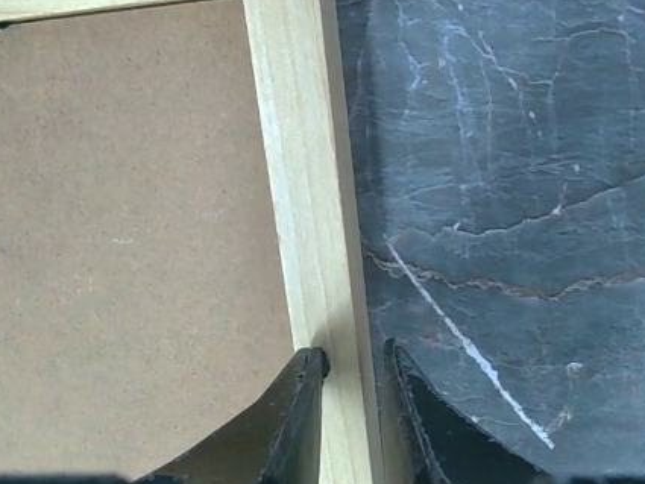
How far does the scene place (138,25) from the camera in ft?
0.482

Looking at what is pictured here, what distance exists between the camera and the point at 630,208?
0.462 ft

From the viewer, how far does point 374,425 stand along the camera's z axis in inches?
6.31

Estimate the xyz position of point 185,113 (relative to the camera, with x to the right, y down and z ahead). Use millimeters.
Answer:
(-30, -28, 150)

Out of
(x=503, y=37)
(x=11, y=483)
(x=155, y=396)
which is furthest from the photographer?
(x=155, y=396)

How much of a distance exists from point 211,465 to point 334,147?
3.19 inches

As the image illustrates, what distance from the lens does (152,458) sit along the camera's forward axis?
0.594ft

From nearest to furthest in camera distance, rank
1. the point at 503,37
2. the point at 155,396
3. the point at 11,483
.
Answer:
the point at 11,483, the point at 503,37, the point at 155,396

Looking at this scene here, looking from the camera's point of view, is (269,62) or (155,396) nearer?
(269,62)

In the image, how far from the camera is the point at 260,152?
0.486ft

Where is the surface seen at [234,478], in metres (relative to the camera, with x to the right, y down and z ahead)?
(-0.010, 0.027, 0.075)

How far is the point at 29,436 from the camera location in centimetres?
18.8

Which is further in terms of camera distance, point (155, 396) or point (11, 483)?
point (155, 396)

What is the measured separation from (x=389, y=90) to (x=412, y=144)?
0.042ft

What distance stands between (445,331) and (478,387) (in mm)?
17

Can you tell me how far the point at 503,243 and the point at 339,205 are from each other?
1.53 inches

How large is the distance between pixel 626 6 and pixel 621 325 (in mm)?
69

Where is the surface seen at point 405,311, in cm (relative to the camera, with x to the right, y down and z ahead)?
(2.1, 1.7, 16.0)

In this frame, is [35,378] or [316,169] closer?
[316,169]

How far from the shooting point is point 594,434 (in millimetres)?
158

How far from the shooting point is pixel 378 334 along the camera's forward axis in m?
0.163

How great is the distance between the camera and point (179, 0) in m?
0.142

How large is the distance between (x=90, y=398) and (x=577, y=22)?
0.151 meters
